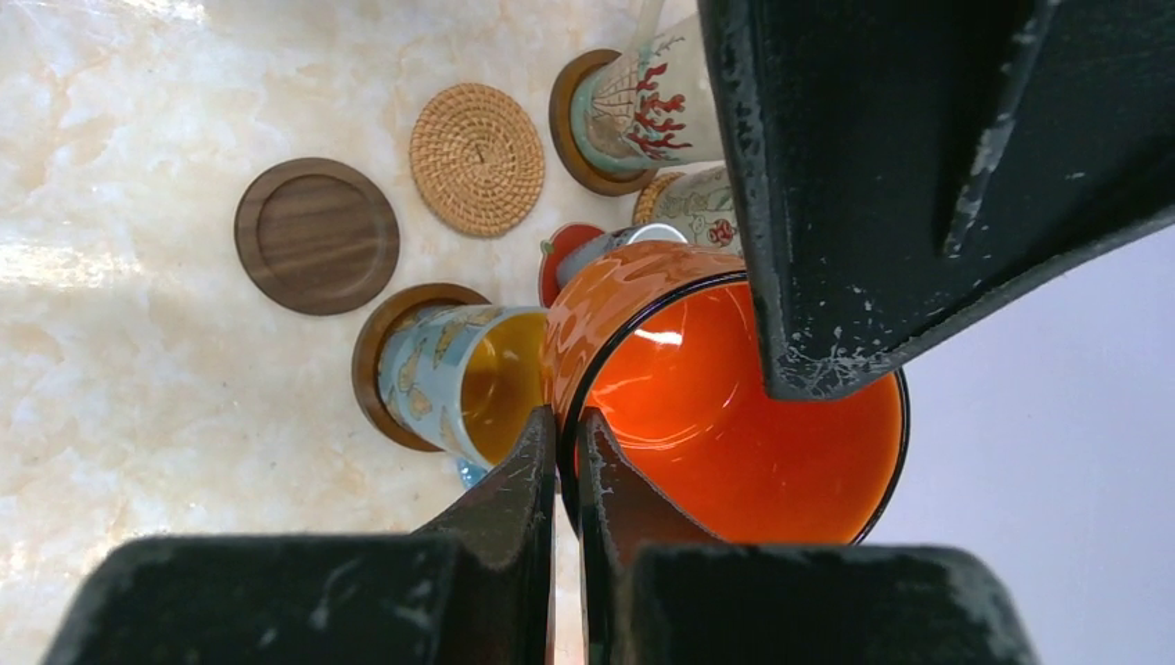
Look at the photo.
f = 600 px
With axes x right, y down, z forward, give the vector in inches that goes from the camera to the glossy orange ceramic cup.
[2.3, 1.6, 7.2]

